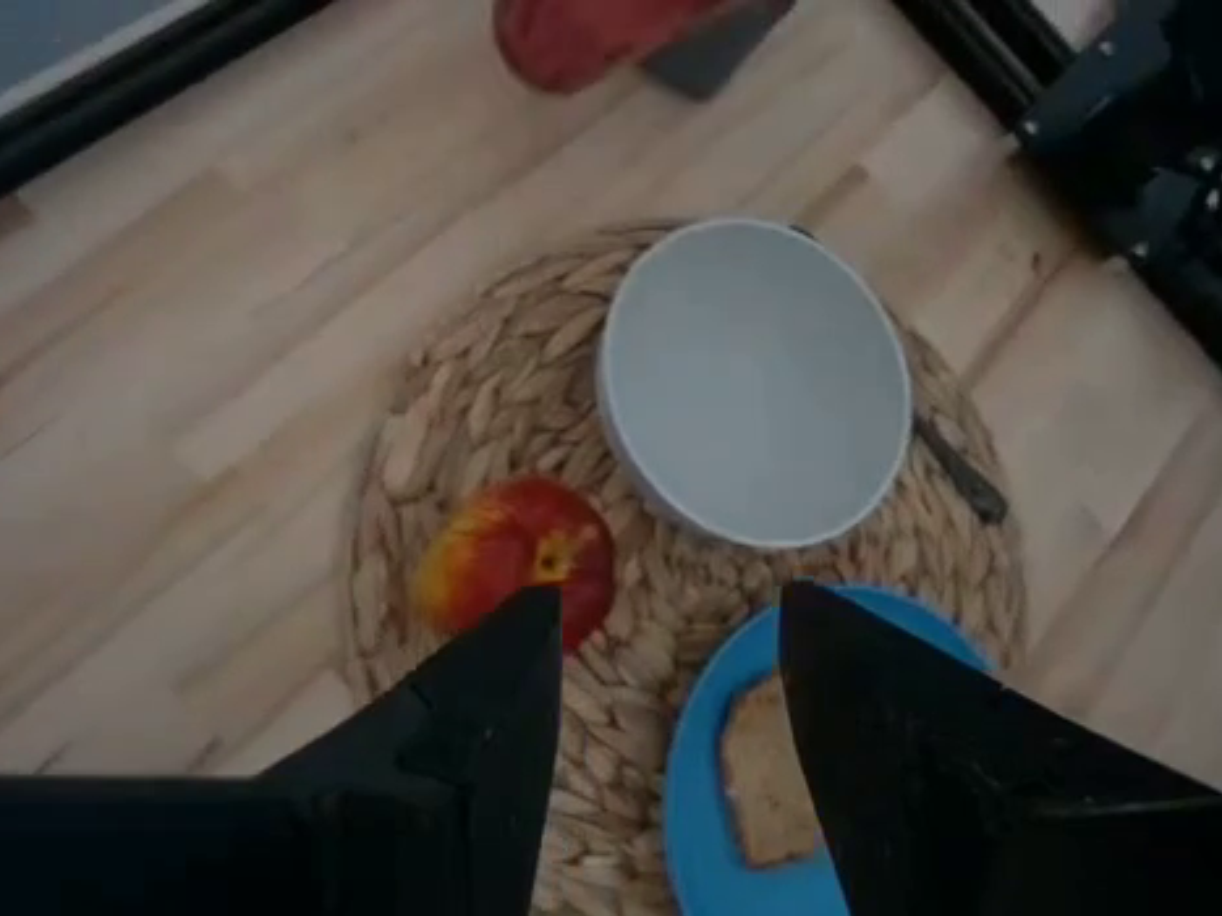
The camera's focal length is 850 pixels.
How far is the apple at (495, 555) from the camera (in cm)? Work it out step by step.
True span ≈ 7.1 cm
Endpoints: (430, 546), (614, 572)
Apparent span = √((614 - 430)² + (572 - 546)²) = 186 px
Depth = focal length × true span / apparent span = 850 × 7.1 / 186 = 32.4 cm
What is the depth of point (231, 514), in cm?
37.2
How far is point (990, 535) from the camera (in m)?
0.485
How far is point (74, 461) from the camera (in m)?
0.357
